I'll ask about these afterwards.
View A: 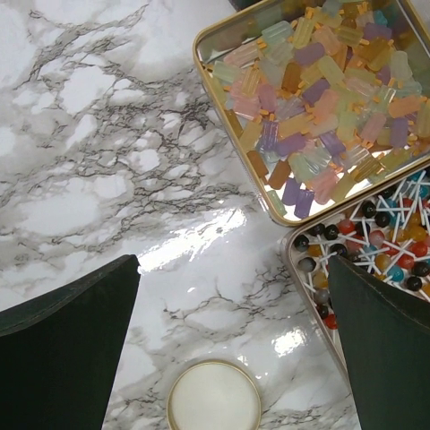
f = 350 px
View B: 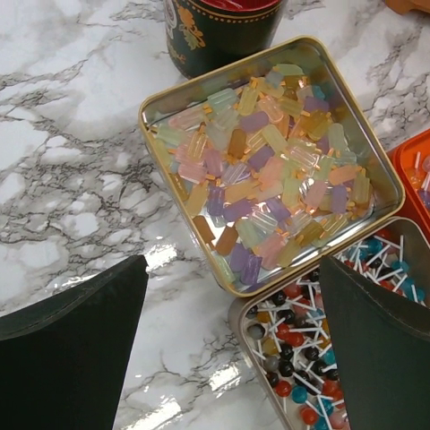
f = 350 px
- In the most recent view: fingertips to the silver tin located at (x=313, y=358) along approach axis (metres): 0.026
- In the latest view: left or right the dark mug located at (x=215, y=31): left
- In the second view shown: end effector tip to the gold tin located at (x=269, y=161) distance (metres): 0.203
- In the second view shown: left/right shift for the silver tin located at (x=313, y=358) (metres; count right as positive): 0.070
